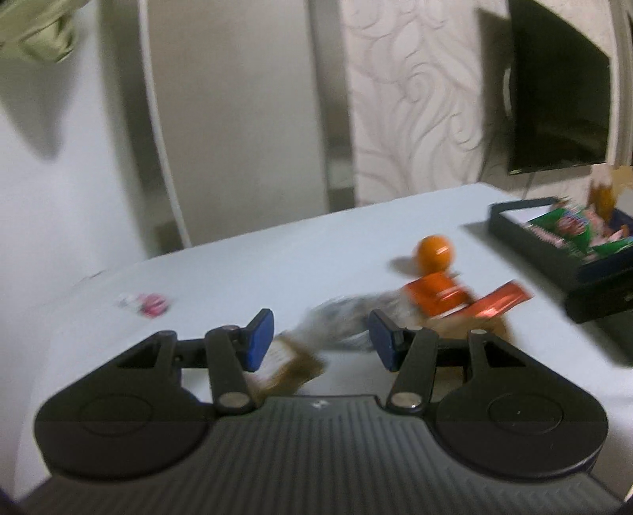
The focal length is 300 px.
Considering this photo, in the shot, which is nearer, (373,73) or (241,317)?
(241,317)

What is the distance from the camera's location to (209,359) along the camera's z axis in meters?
0.080

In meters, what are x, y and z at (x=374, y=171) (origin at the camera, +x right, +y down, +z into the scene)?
(0.114, -0.160, 0.623)

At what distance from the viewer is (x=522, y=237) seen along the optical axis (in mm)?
311

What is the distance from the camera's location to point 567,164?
73.9 cm

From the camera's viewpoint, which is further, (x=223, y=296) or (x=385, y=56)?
(x=385, y=56)

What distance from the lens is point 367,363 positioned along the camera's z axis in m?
0.220

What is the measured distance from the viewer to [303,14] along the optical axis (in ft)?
1.273

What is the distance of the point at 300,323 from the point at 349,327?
2.53 inches

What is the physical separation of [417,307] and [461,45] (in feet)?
2.174

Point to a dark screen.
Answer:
[558,103]

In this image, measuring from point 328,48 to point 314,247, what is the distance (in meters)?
0.340

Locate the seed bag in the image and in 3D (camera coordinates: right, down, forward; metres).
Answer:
(340, 319), at (0.014, 0.058, 0.225)

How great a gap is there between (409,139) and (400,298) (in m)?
0.463

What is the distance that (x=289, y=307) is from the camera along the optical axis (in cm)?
29.2

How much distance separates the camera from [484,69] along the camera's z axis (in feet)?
1.914

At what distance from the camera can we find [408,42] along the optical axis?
508 millimetres

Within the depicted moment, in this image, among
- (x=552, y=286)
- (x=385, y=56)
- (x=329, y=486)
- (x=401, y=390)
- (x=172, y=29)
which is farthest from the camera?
(x=385, y=56)

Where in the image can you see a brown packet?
(286, 366)

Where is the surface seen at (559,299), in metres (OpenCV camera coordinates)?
(0.262, 0.060, 0.243)
